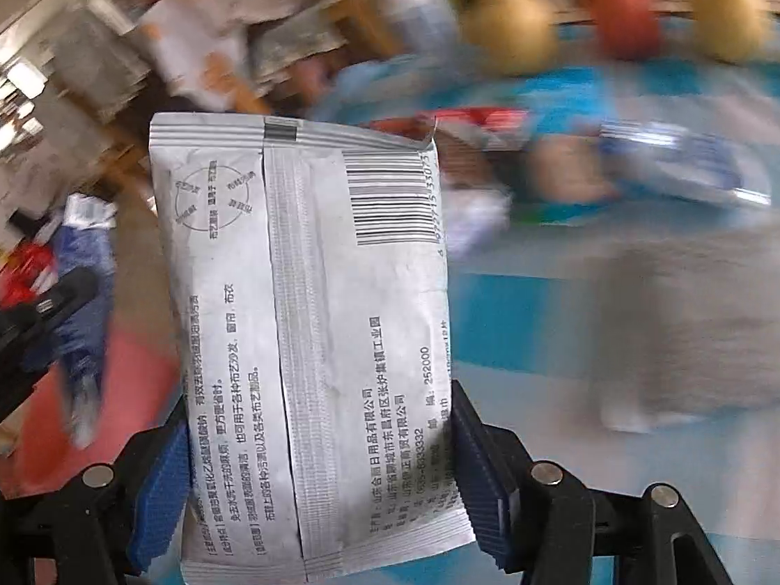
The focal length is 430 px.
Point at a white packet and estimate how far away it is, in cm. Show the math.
Position in the image: (303, 237)
Edges: (183, 351), (448, 331)
Size in the image = √((448 − 183)² + (351 − 331)²) = 266 px
Physical size ≈ 6.7 cm
Depth = focal length × physical size ÷ size in the image = 430 × 6.7 ÷ 266 = 10.8 cm
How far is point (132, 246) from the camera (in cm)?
220.9
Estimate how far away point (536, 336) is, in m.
0.20
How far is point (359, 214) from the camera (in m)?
0.11
